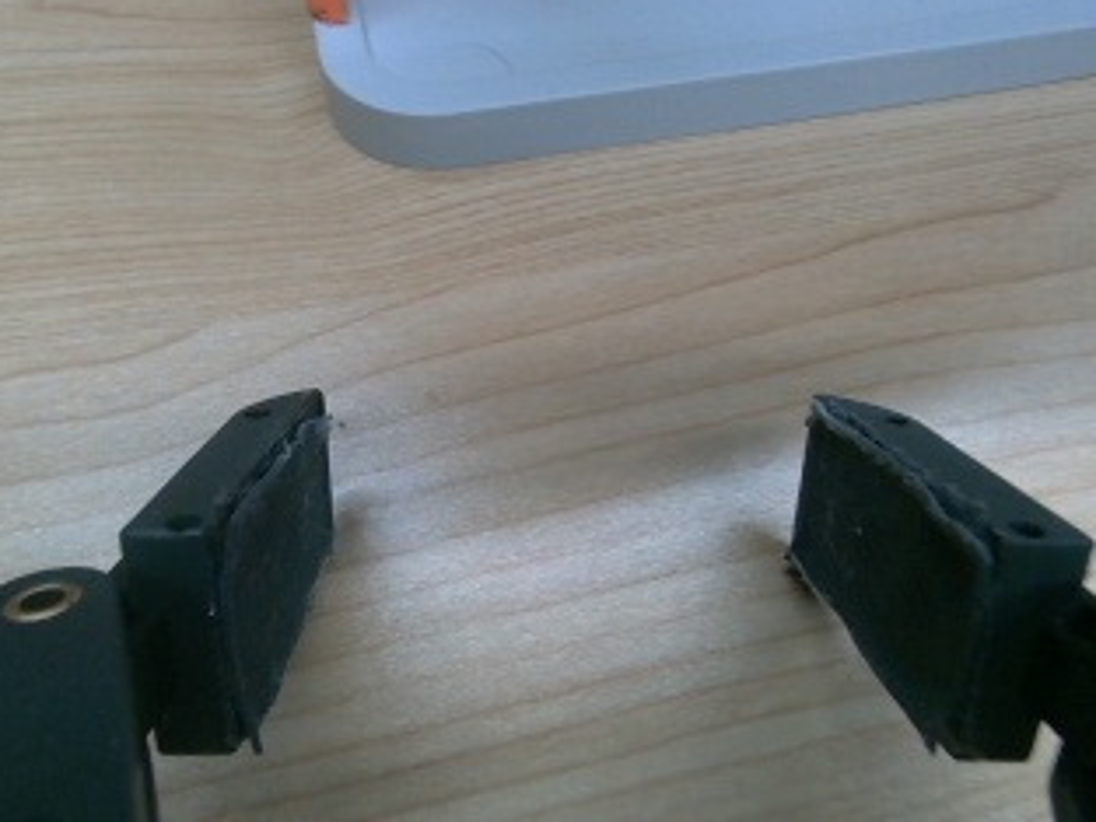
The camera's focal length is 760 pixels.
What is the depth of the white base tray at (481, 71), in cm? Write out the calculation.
Real size: about 15.5 cm
Opposite edges: (327, 75), (1087, 75)
Apparent size = 1087 - 327 = 760 px
Distance = focal length * real size / apparent size = 760 * 15.5 / 760 = 15.5 cm
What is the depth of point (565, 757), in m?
0.094
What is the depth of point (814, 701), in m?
0.097
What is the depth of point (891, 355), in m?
0.123
